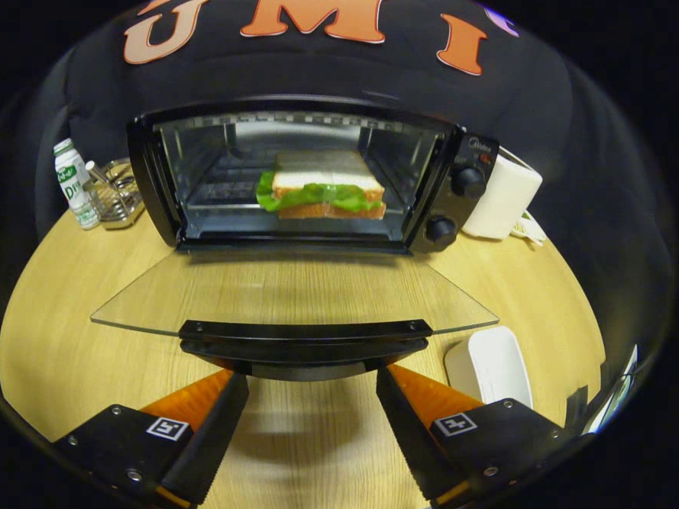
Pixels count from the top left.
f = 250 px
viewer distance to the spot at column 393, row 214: 10.4 in
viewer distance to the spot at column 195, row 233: 8.8 in
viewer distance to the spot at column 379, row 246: 10.4 in
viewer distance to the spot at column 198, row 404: 3.2 in
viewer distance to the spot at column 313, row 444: 5.2 in
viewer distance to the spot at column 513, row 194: 11.4 in
